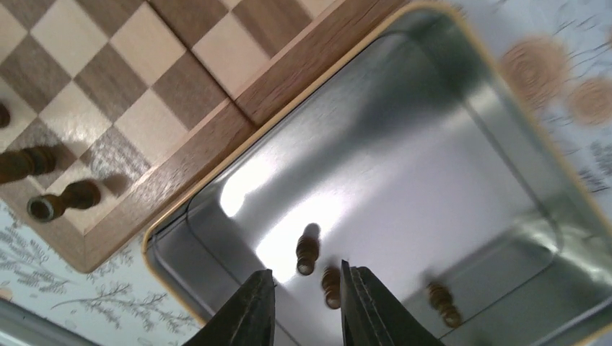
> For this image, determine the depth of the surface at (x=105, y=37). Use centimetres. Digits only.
15.9
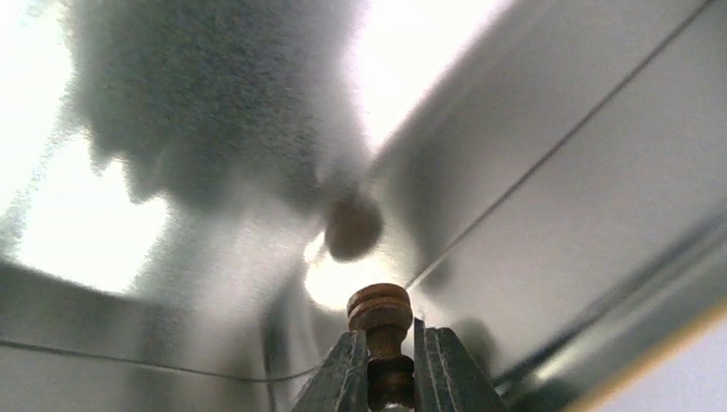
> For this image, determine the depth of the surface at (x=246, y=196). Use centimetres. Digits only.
9.6
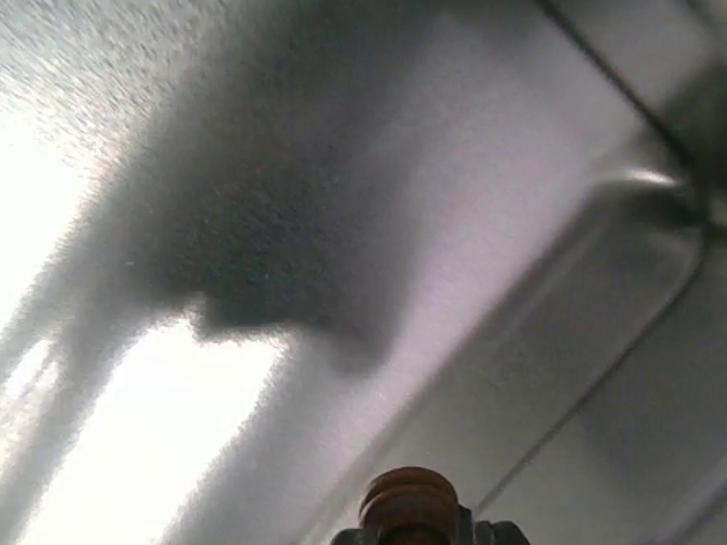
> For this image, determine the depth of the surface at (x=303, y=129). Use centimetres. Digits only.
11.7
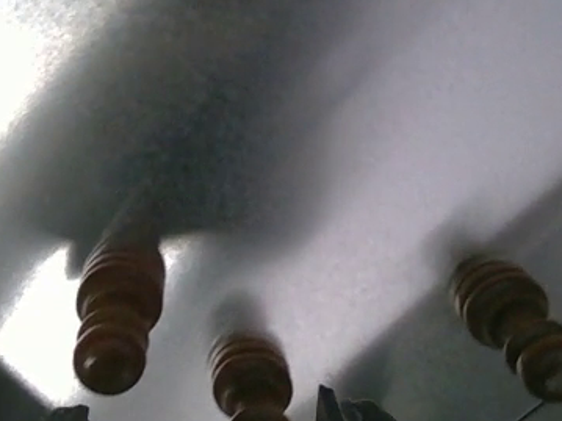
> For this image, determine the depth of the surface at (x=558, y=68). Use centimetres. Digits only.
12.1
